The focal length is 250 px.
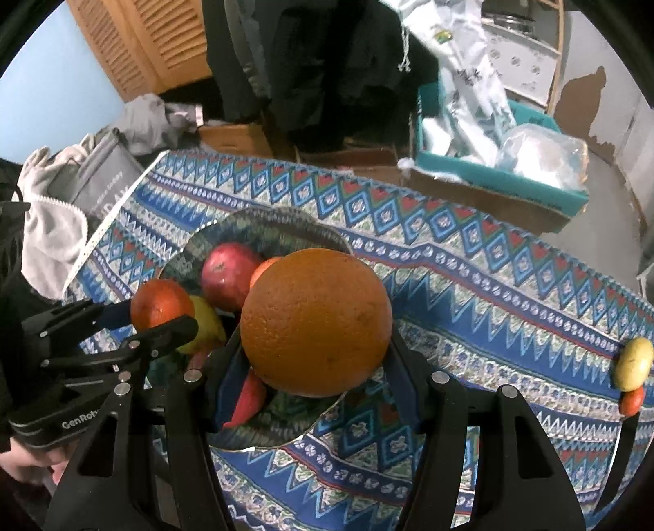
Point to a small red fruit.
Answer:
(632,400)

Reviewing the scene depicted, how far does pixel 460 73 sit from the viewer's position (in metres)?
0.261

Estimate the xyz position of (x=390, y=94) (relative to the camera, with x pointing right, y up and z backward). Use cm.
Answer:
(15.1, 34.3, -41.1)

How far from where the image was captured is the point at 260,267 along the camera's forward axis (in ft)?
0.742

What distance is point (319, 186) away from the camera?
1.006ft

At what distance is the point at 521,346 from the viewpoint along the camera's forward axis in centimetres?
18.0

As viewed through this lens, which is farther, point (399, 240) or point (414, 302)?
point (399, 240)

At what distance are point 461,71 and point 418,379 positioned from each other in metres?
0.432

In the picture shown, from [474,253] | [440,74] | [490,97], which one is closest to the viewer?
[474,253]

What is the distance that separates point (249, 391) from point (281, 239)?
0.180 metres

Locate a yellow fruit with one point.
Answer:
(634, 364)

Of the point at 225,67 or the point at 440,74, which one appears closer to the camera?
the point at 440,74

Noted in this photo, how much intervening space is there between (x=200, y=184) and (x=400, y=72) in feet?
1.368

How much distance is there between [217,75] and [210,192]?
1.214 feet

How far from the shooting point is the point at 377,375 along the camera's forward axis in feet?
0.603

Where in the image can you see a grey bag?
(94,180)

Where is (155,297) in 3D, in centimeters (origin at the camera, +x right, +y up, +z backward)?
(-10.4, -2.1, -13.8)

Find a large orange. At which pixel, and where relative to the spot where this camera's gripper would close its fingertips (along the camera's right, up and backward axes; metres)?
(315,323), offset (-0.001, 0.017, 0.048)

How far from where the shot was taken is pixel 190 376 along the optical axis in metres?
0.072

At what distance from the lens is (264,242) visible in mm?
306

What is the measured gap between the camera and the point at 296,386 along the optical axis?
3.36 inches
